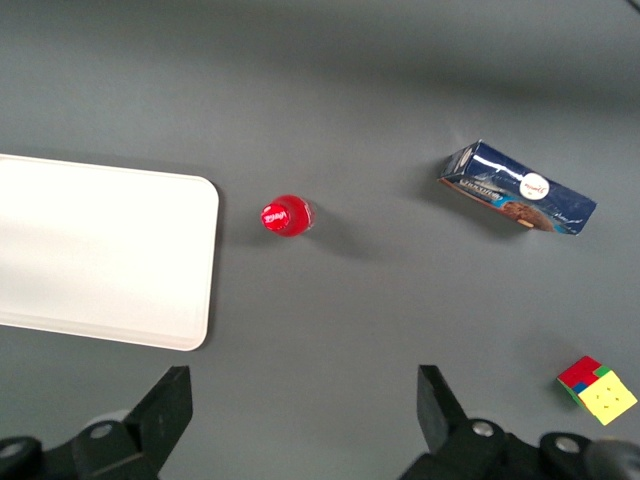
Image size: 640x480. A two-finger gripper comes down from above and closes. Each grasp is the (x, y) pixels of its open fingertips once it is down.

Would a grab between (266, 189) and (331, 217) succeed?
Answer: No

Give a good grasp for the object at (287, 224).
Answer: [[286, 193], [290, 244]]

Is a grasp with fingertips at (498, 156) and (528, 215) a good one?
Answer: No

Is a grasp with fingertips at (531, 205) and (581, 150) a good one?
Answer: No

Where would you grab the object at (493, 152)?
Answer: [[503, 219], [532, 156]]

